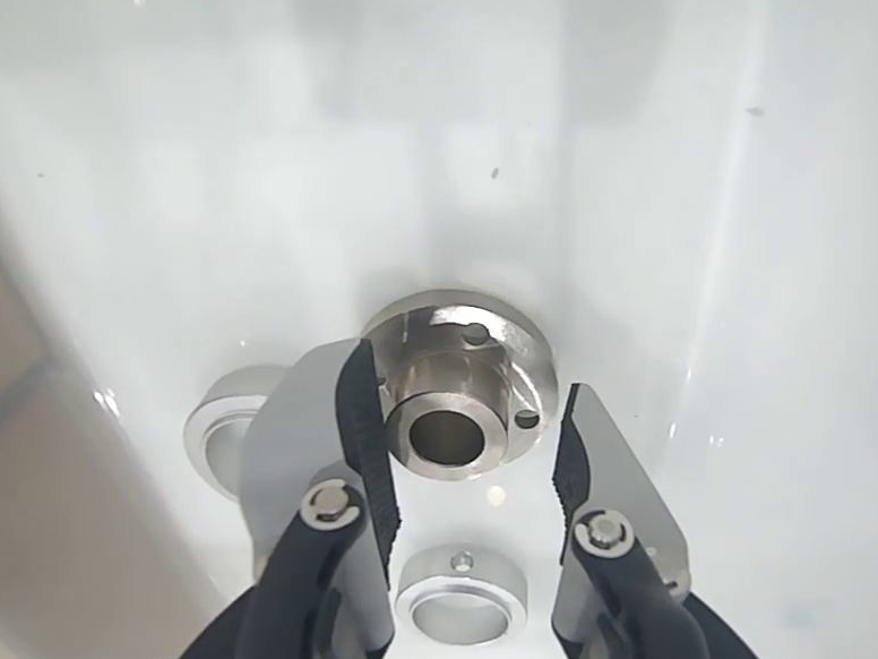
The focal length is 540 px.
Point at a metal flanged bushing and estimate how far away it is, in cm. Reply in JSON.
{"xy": [467, 369], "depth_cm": 12.7}
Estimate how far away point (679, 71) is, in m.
0.102
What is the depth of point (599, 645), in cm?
8.3
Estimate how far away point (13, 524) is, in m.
0.138
